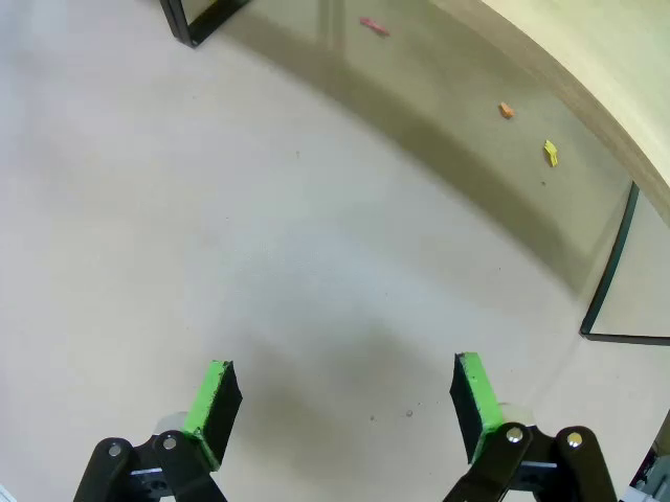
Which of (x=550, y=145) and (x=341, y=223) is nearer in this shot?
(x=341, y=223)

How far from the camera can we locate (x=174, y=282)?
23.7cm

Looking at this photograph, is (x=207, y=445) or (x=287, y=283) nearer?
(x=207, y=445)

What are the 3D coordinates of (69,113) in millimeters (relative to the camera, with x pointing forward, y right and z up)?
(238, -215, 117)

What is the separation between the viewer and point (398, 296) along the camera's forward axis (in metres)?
0.25

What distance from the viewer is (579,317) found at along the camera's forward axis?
0.27m

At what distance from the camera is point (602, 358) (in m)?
0.27

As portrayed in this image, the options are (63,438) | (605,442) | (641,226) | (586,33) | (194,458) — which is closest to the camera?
(194,458)

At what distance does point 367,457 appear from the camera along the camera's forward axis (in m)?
0.24

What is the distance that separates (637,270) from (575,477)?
32.3 cm

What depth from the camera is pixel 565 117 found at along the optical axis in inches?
11.36

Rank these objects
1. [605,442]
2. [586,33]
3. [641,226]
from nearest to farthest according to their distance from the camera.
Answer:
[586,33], [605,442], [641,226]

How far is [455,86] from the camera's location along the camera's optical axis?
276mm

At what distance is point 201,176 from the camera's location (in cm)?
24.6

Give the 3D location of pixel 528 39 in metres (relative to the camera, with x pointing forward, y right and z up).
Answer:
(0.105, 0.068, 0.077)

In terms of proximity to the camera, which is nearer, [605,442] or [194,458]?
[194,458]

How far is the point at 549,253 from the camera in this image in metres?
0.27

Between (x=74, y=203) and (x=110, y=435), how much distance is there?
17.4cm

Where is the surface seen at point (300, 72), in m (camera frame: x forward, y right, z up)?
(0.262, -0.026, 0.140)

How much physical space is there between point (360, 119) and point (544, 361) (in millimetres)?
235

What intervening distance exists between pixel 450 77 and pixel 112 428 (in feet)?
1.23

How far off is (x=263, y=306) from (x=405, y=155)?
5.75 inches

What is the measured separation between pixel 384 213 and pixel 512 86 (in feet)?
0.57
